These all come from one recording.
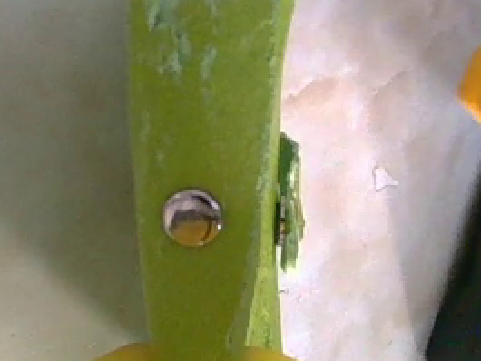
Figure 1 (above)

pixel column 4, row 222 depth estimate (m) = 0.110
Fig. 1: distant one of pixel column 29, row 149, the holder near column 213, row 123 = pixel column 29, row 149
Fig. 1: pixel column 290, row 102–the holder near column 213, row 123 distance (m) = 0.097
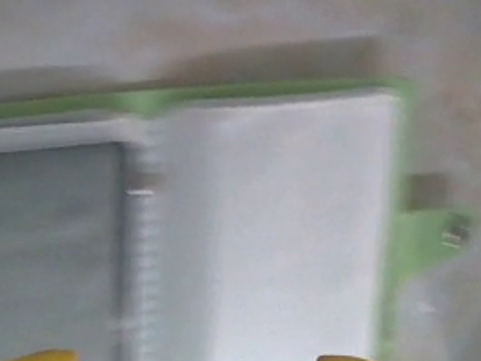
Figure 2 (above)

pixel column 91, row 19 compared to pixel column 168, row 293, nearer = pixel column 91, row 19
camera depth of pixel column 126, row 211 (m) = 0.162
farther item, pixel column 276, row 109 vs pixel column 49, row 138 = pixel column 276, row 109
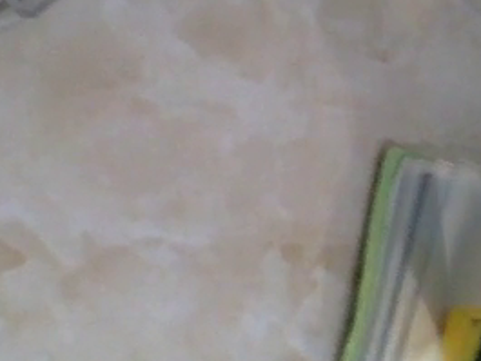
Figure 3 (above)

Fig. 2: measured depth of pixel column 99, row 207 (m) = 0.158
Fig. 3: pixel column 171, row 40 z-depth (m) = 0.204
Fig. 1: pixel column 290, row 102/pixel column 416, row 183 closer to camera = pixel column 290, row 102
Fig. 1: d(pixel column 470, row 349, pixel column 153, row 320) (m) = 0.199
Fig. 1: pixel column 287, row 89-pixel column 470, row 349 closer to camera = pixel column 287, row 89
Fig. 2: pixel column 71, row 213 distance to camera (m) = 0.155
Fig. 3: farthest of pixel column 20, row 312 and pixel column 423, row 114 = pixel column 423, row 114
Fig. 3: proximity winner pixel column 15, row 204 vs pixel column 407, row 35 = pixel column 15, row 204
